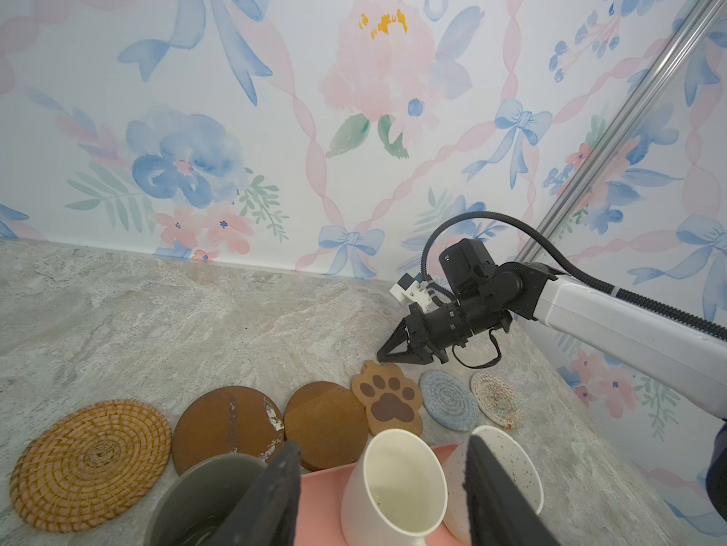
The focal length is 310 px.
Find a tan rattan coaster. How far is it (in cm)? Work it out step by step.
Pixel: (92, 465)
Opposite edges: (61, 420), (122, 512)
Size in the image = sqrt((122 - 61)^2 + (512 - 420)^2) = 110 px
Real size ≈ 10.5 cm
Depth = focal length * real size / size in the image = 310 * 10.5 / 110 = 29.6 cm
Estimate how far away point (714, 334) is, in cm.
28.9
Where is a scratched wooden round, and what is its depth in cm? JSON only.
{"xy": [231, 422], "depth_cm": 34.0}
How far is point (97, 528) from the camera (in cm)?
25.3
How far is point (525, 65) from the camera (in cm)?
54.9
